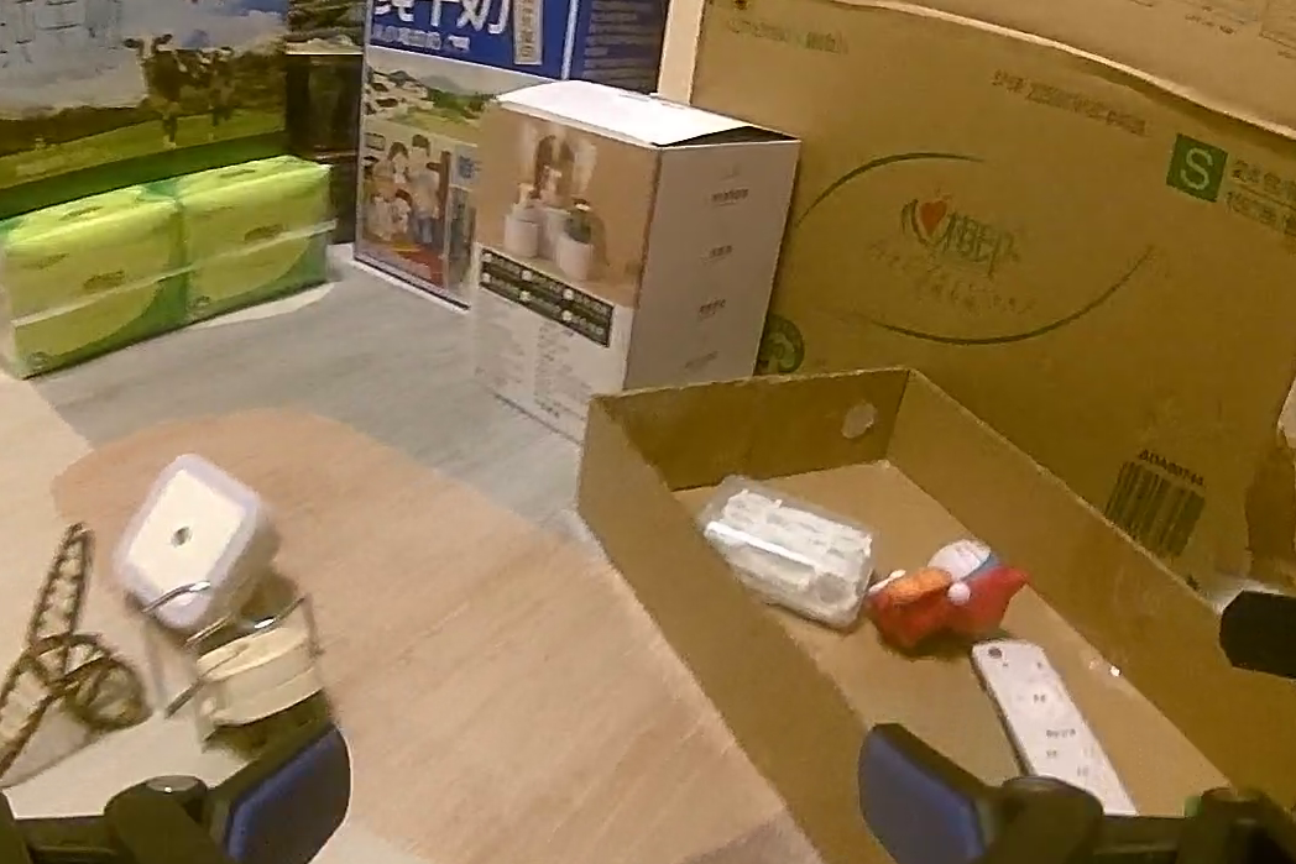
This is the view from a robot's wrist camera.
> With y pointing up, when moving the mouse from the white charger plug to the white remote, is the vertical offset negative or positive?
negative
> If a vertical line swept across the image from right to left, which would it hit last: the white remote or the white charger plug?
the white charger plug
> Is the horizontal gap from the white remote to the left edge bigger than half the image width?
yes
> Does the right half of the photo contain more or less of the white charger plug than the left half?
less
